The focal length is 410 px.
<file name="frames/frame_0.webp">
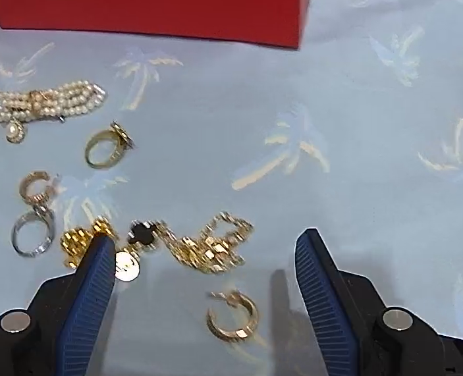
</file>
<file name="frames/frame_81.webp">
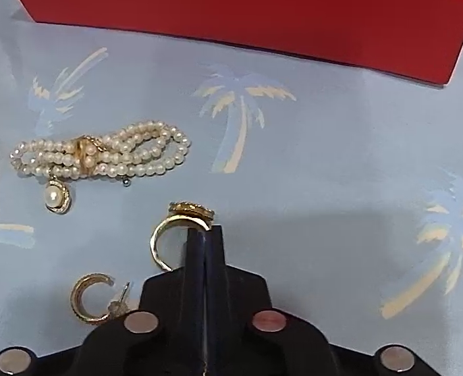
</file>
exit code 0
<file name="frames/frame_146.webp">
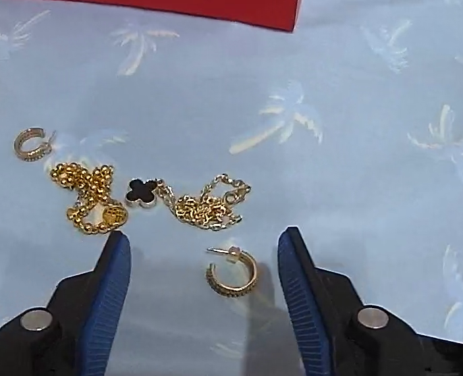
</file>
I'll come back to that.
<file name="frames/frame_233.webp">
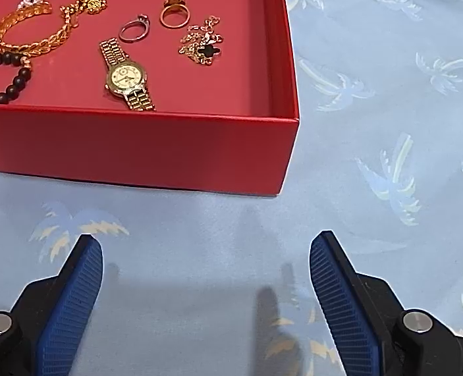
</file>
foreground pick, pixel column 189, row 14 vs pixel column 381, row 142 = pixel column 381, row 142
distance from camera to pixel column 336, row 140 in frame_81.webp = 15.2 cm
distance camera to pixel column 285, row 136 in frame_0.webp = 19.2 cm
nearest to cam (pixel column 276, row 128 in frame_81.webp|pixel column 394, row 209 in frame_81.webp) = pixel column 394, row 209 in frame_81.webp
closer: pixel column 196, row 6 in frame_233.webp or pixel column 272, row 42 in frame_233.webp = pixel column 272, row 42 in frame_233.webp
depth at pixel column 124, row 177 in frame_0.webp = 18.0 cm
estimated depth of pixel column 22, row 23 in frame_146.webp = 23.4 cm
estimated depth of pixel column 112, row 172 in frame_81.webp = 14.5 cm
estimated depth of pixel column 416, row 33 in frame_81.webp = 13.8 cm
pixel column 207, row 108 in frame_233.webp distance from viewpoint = 21.2 cm
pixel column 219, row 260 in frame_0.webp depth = 15.5 cm
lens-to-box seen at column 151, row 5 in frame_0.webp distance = 22.2 cm
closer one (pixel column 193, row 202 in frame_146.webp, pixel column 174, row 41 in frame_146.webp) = pixel column 193, row 202 in frame_146.webp
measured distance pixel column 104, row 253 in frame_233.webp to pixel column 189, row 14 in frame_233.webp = 17.6 cm
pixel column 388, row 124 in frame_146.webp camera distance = 19.6 cm
